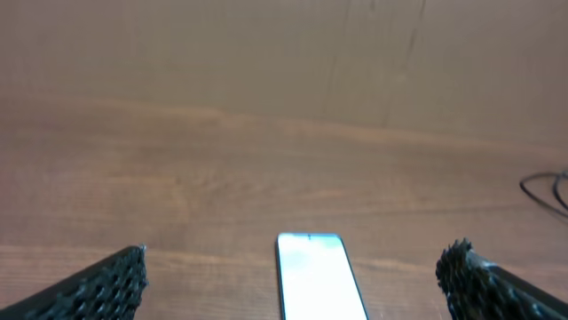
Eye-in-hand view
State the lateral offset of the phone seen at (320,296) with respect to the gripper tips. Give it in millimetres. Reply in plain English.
Measured sideways from the fingers, the position of the phone seen at (320,296) is 35 mm to the right.
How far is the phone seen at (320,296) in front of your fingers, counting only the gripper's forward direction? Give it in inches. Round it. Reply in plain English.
The along-axis distance from the fingertips to the phone seen at (320,296) works out to 5 in.
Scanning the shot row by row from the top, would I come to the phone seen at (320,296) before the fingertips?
No.
